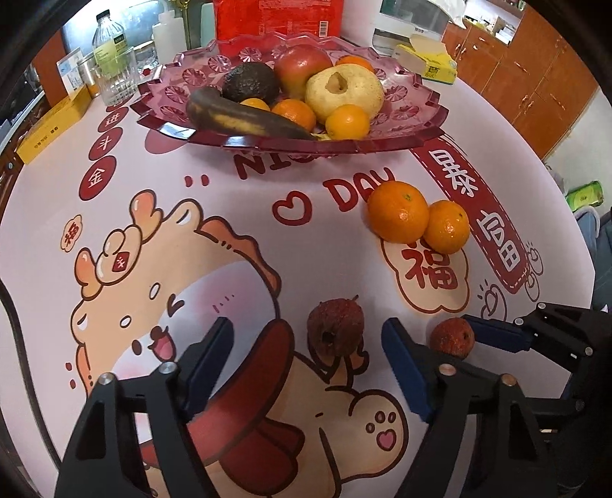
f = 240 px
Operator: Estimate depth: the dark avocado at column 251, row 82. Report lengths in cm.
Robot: Roughly 16.4 centimeters.
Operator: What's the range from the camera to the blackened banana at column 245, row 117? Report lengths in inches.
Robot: Roughly 4.8 inches.
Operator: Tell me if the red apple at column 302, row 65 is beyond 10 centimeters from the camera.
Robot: Yep.
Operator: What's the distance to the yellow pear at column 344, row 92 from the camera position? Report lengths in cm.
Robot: Roughly 15.7 centimeters.
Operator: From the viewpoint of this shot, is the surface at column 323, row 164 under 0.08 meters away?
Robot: Nope.
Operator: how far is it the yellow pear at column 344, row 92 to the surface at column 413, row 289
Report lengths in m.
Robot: Roughly 0.165 meters.
